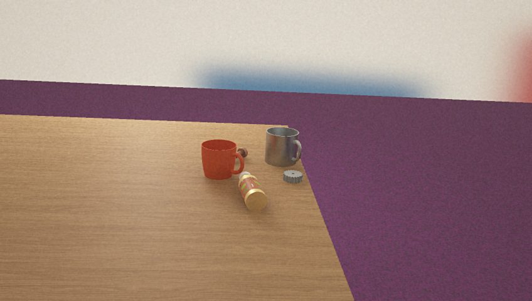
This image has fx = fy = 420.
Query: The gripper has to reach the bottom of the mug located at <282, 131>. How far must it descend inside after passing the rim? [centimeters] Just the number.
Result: 8
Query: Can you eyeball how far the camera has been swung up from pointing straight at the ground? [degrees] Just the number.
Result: 71
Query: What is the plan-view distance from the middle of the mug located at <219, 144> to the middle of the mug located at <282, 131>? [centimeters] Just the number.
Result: 21
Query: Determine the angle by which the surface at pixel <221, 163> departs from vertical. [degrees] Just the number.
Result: 5
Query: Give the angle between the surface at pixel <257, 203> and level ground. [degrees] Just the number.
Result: 90
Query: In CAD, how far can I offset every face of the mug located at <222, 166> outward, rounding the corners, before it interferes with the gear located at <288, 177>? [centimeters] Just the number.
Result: 11
